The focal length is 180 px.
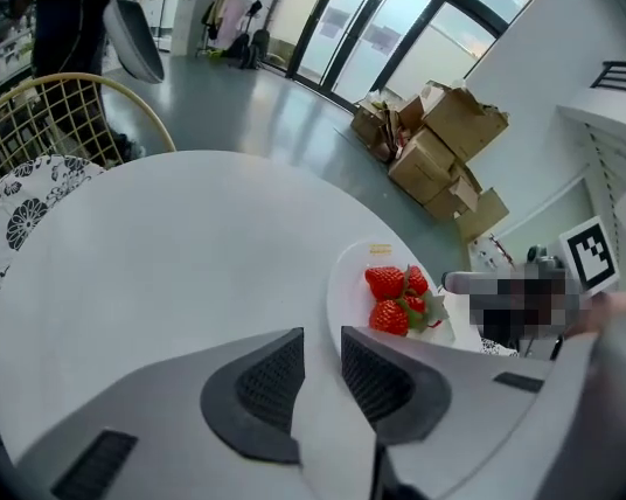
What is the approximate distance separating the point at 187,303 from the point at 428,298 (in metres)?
0.257

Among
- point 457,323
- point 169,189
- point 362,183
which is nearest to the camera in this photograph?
point 169,189

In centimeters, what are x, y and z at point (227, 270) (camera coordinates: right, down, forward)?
(-7.0, 1.7, 13.7)

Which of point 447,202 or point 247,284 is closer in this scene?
point 247,284

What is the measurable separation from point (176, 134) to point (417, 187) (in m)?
2.415

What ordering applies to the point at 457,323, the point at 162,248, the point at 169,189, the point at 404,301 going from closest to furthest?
1. the point at 162,248
2. the point at 169,189
3. the point at 404,301
4. the point at 457,323

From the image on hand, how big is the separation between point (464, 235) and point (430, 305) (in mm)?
3407

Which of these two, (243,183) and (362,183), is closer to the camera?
(243,183)

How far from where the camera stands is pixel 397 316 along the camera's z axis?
171 mm

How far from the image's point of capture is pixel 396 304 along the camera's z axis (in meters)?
0.180

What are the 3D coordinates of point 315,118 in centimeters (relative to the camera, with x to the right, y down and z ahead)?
(2.0, -167.0, 192.1)

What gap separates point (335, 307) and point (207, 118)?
2012mm

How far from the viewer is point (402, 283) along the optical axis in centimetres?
19.8

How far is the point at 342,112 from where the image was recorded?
2352mm

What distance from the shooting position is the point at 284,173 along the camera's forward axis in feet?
0.707

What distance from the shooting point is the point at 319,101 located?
89.94 inches

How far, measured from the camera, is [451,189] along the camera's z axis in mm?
1510

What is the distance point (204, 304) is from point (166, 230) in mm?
74

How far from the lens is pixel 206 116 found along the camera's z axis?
1.313 metres

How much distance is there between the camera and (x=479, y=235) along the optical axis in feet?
7.908

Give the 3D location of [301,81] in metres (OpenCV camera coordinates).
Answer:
(-0.242, -3.029, 2.419)

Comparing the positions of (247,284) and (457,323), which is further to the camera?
(457,323)

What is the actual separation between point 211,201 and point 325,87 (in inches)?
138.73
